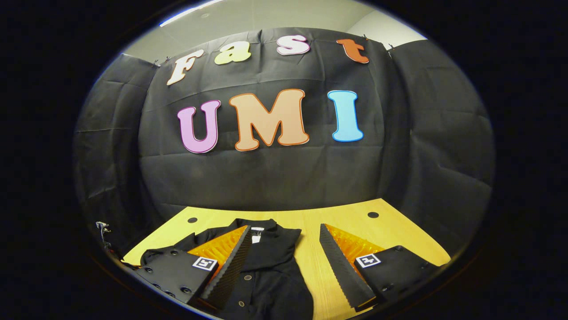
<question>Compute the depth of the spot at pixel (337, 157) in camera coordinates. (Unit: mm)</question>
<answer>about 644 millimeters</answer>
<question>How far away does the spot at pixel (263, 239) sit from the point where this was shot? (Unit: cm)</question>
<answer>about 43.6 centimeters</answer>
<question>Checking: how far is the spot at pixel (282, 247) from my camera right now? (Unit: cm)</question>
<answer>about 38.2 centimeters</answer>
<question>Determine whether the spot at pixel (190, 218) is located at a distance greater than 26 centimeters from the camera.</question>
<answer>yes</answer>
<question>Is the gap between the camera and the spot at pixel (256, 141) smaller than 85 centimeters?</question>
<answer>yes</answer>
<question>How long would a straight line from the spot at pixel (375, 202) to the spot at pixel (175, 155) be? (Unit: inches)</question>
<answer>about 44.6 inches</answer>
